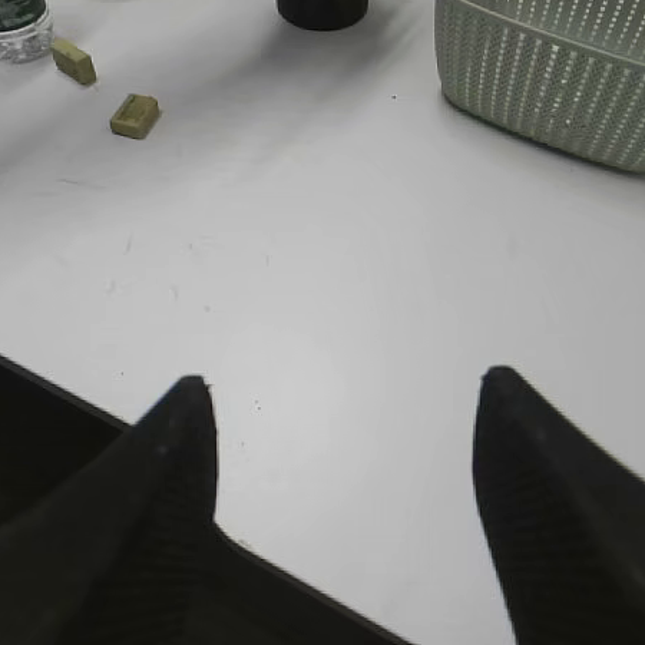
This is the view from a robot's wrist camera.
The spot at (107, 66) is 0.0 centimetres above the table.
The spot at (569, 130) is 2.5 centimetres above the table.
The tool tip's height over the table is 22.3 centimetres.
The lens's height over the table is 33.5 centimetres.
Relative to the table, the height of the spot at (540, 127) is 1.9 centimetres.
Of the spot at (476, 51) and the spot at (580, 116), the spot at (476, 51) is higher.
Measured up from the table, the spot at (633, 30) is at 2.8 centimetres.
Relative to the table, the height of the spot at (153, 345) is 0.0 centimetres.
